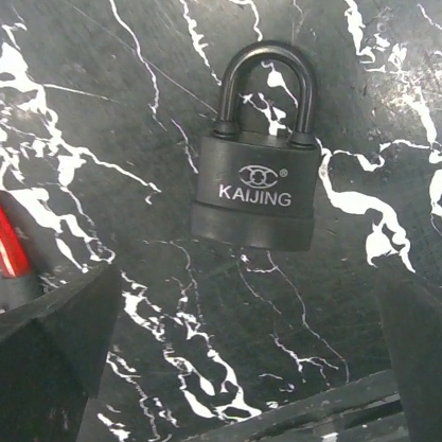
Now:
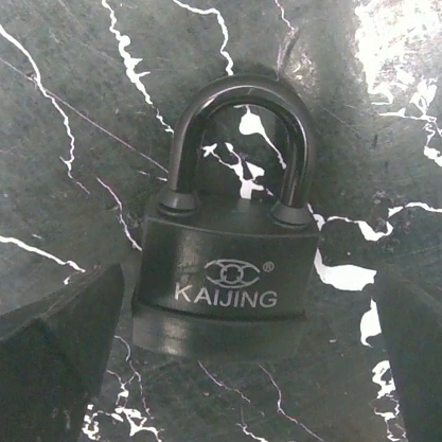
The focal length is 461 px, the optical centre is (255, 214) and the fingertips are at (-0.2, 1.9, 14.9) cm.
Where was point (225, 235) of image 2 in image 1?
[253, 147]
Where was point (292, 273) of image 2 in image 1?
[301, 179]
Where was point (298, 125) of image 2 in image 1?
[304, 72]
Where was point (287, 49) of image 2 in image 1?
[298, 25]
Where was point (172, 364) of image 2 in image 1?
[219, 274]
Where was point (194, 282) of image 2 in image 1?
[232, 183]
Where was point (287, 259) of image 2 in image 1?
[296, 167]
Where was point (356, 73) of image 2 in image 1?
[347, 41]
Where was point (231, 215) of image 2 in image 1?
[261, 142]
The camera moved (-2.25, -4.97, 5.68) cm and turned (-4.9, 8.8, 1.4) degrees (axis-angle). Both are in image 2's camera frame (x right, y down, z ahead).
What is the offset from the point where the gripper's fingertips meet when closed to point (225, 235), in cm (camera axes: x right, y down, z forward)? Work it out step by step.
Same point in image 1: (253, 147)
Lens distortion: small
With the camera's turn undone = (253, 147) rotated by (4.9, -8.8, -1.4) degrees = (179, 106)
Shift in y = 106 - 235 = -129 px
Pixels from centre = 106 - 214 = -108 px
Depth = (focal length * move down - pixels from centre * move ahead) / shift = (461 * (-4.97) - (-108) * 5.68) / (-129) = (-2291.17 - (-613.44)) / (-129) = -1677.73 / (-129) = 13.0 cm
Right of the camera = (x - centre x) * depth / focal length = (225 - 255) * 13.0 / 461 = -0.8 cm
Down from the camera = (y - centre y) * depth / focal length = (235 - 214) * 13.0 / 461 = 0.6 cm
From the fingertips = (right, down, depth) - fingertips = (-0.8, 0.6, 13.0) - (-0.2, 1.9, 14.9) = (-0.6, -1.3, -1.9) cm
Would closing now pinch that exact spot? no
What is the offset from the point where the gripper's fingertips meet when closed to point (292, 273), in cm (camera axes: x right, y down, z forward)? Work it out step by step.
Same point in image 1: (301, 179)
Lens distortion: small
With the camera's turn undone = (301, 179) rotated by (4.9, -8.8, -1.4) degrees = (229, 139)
Shift in y = 139 - 273 = -134 px
Pixels from centre = 139 - 214 = -75 px
Depth = (focal length * move down - pixels from centre * move ahead) / shift = (461 * (-4.97) - (-75) * 5.68) / (-134) = (-2291.17 - (-426)) / (-134) = -1865.17 / (-134) = 13.9 cm
Right of the camera = (x - centre x) * depth / focal length = (292 - 255) * 13.9 / 461 = 1.1 cm
Down from the camera = (y - centre y) * depth / focal length = (273 - 214) * 13.9 / 461 = 1.8 cm
From the fingertips = (right, down, depth) - fingertips = (1.1, 1.8, 13.9) - (-0.2, 1.9, 14.9) = (1.3, -0.1, -1.0) cm
Would closing now pinch that exact spot? yes
